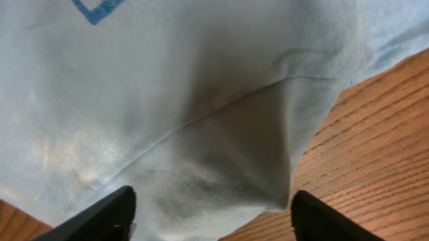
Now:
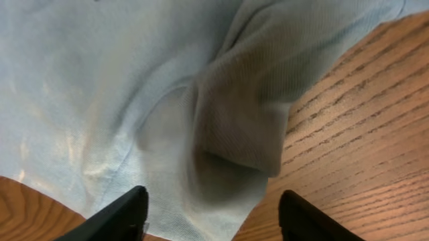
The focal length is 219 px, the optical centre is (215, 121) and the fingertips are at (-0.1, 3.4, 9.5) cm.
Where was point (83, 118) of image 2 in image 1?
[64, 127]
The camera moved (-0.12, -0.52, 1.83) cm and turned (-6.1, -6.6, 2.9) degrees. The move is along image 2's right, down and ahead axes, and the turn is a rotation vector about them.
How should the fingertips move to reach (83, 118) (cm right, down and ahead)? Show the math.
Same point in image 1: (64, 127)
Lens distortion: small
Corrected for the turn = (64, 127) rotated by (6.1, 6.6, -2.9) degrees = (98, 111)
Parallax in x = 98 - 83 = 15 px
Pixels from centre = 98 - 215 = -117 px
Depth = (focal length · move right - pixels from centre · move ahead) / parallax = (219 · (-0.12) - (-117) · 1.83) / 15 = (-26.28 - (-214.11)) / 15 = 187.83 / 15 = 12.5 cm
Right of the camera = (x - centre x) · depth / focal length = (83 - 215) · 12.5 / 219 = -7.5 cm
Down from the camera = (y - centre y) · depth / focal length = (118 - 121) · 12.5 / 219 = -0.2 cm
From the fingertips = (right, down, depth) - fingertips = (-7.5, -0.2, 12.5) - (-0.1, 3.4, 9.5) = (-7.4, -3.6, 3.0) cm
If I closed now, would that point be between the fingertips? no
